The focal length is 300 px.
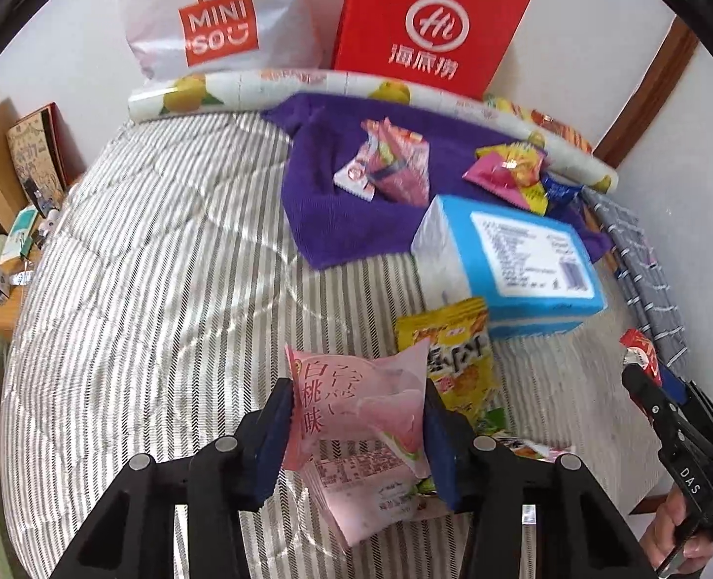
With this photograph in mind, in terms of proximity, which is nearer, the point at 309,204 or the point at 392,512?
the point at 392,512

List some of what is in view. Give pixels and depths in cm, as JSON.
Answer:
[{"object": "pink snack packet", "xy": [360, 410], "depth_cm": 9.9}]

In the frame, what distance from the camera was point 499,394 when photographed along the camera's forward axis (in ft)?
0.630

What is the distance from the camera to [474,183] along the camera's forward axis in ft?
1.019

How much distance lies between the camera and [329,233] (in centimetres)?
20.2

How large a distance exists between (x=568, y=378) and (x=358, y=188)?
25.4cm

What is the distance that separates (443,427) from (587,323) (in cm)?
28.7

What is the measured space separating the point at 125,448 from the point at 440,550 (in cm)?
20.0

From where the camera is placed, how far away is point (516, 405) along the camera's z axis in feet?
0.622

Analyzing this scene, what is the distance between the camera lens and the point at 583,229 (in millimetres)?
288

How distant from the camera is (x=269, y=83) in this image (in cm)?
28.0

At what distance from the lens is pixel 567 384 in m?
0.209

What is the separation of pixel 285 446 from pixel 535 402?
0.646 ft

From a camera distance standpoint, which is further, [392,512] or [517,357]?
[517,357]

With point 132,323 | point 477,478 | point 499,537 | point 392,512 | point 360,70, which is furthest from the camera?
point 360,70

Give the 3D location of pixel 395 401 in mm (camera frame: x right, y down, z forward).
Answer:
(13, 38, 97)

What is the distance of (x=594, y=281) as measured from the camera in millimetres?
200

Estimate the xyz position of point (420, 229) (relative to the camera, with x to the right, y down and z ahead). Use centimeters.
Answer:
(4.7, -4.4, 21.9)
